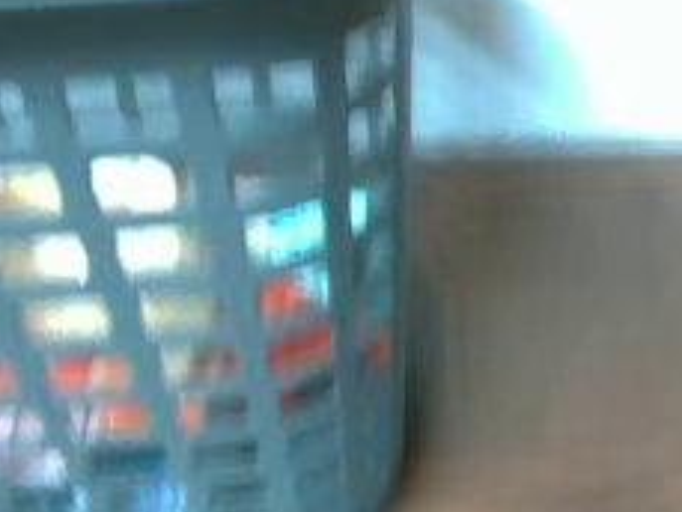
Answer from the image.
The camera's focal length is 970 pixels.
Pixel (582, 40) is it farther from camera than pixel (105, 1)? Yes.
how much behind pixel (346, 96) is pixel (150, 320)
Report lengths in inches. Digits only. 1.8
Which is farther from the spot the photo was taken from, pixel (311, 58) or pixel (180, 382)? pixel (180, 382)
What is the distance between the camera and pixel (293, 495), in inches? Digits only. 13.8
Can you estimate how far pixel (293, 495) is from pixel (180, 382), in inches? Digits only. 2.8
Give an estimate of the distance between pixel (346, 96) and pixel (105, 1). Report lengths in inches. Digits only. 2.7
